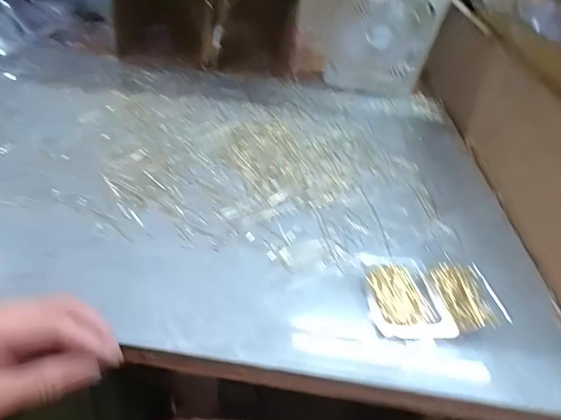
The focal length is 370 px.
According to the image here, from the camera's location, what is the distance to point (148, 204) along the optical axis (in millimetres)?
438

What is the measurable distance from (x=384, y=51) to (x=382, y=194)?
0.44 meters

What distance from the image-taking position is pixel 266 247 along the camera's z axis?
0.42 meters

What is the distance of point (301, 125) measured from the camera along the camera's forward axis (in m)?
0.62

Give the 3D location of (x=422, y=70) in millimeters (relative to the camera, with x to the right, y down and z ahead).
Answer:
(316, -313, 856)

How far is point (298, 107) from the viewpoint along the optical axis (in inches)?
25.82

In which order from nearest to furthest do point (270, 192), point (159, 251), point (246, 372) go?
1. point (246, 372)
2. point (159, 251)
3. point (270, 192)

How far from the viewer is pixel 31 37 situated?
71.9 centimetres

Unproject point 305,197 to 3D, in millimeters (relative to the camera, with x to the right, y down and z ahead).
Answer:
(32, -17, 493)

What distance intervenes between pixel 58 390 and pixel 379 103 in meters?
0.70

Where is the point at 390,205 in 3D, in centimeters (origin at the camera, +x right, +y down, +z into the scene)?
(14.5, -0.6, 50.5)

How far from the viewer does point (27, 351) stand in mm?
221

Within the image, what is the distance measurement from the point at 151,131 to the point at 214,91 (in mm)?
228

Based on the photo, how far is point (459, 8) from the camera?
73.1 centimetres

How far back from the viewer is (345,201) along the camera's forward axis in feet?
1.63

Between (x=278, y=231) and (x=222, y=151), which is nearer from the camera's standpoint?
(x=278, y=231)

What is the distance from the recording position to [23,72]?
627mm

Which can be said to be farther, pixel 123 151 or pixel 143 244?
pixel 123 151

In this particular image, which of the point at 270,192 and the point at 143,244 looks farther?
the point at 270,192

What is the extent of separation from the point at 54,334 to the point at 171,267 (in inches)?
6.18

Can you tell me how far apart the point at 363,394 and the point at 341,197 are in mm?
249

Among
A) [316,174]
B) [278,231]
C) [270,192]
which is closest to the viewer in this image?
[278,231]

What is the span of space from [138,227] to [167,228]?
35 mm
